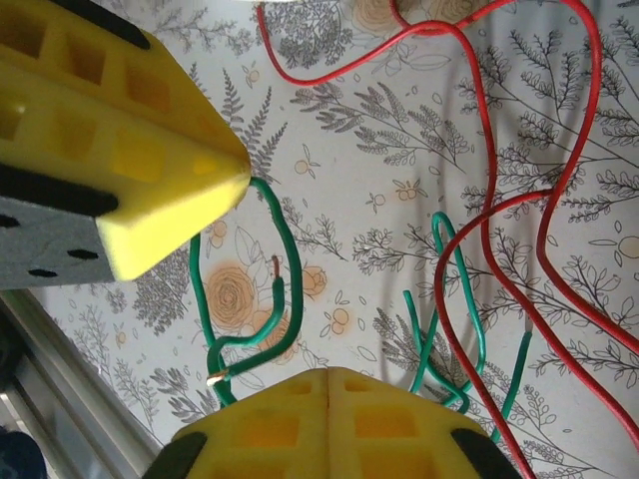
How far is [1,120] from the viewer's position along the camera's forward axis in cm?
6.6

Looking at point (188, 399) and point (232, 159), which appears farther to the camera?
point (188, 399)

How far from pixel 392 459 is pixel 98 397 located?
297 millimetres

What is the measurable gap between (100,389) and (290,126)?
234mm

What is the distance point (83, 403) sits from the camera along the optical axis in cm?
28.9

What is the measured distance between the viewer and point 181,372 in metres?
0.25

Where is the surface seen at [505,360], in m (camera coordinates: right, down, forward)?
(0.080, 0.053, 0.169)

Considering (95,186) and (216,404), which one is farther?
(216,404)

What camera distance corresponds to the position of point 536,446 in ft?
0.53

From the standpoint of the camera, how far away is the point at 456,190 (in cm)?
18.6

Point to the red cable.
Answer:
(469,230)

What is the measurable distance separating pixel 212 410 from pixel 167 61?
20.8cm

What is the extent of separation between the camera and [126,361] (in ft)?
0.89

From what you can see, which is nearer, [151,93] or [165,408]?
[151,93]

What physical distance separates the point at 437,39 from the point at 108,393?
1.026 ft

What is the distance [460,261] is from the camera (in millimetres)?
175

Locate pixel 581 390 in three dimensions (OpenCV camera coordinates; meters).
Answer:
(0.105, 0.061, 0.156)

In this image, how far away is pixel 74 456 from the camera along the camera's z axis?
28.7 cm
